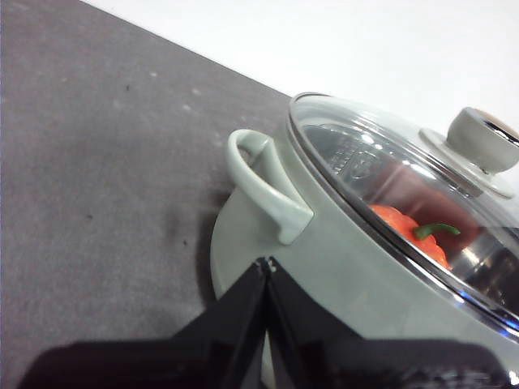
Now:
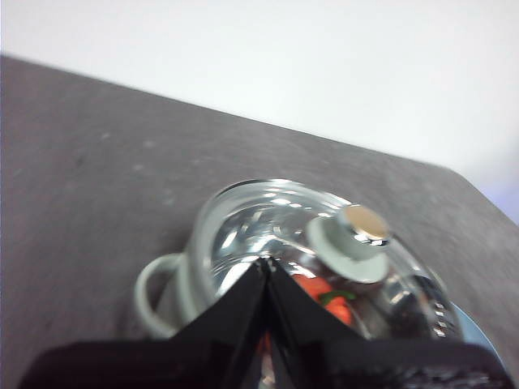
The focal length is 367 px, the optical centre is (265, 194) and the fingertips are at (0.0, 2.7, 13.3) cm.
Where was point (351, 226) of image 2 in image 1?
[489, 120]
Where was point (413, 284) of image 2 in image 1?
[509, 237]
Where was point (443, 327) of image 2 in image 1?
out of view
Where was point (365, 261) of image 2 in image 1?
[498, 169]
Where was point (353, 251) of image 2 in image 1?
[490, 152]
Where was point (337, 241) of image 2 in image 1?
[468, 139]
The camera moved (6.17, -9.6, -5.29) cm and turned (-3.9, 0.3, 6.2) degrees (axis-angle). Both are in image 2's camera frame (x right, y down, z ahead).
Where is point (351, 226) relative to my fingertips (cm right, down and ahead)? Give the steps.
Match in image 1: (489, 120)
Lens distortion: small
Corrected for the turn = (489, 120) rotated by (3.9, -0.3, -6.2) degrees = (480, 70)
Disparity in y = 70 - 226 = -156 px
Pixels from centre = 70 - 194 = -124 px
Depth = (focal length * move down - pixels from centre * move ahead) / disparity = (367 * (-9.6) - (-124) * (-5.29)) / (-156) = (-3523.2 - 655.96) / (-156) = -4179.16 / (-156) = 26.8 cm
Right of the camera = (x - centre x) * depth / focal length = (351 - 265) * 26.8 / 367 = 6.3 cm
Down from the camera = (y - centre y) * depth / focal length = (226 - 194) * 26.8 / 367 = 2.3 cm
From the fingertips = (right, down, depth) - fingertips = (6.3, 2.3, 26.8) - (0.0, 2.7, 13.3) = (6.3, -0.4, 13.5) cm
Between the fingers? no
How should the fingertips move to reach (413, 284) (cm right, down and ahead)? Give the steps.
Match in image 1: (509, 237)
Lens distortion: small
Corrected for the turn = (509, 237) rotated by (3.9, -0.3, -6.2) degrees = (507, 186)
Disparity in y = 186 - 284 = -98 px
Pixels from centre = 186 - 194 = -8 px
Depth = (focal length * move down - pixels from centre * move ahead) / disparity = (367 * (-9.6) - (-8) * (-5.29)) / (-98) = (-3523.2 - 42.32) / (-98) = -3565.52 / (-98) = 36.4 cm
Right of the camera ≈ 14.5 cm
Down from the camera ≈ 8.8 cm
From the fingertips = (right, down, depth) - fingertips = (14.5, 8.8, 36.4) - (0.0, 2.7, 13.3) = (14.5, 6.1, 23.1) cm
Between the fingers? no
